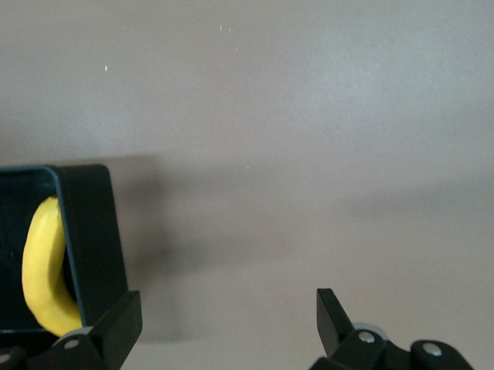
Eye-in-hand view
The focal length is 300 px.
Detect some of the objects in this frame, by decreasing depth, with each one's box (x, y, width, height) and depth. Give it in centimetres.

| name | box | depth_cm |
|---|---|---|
| yellow banana | [22, 197, 61, 139] | 35.6 |
| black plastic bin | [0, 165, 127, 191] | 30.6 |

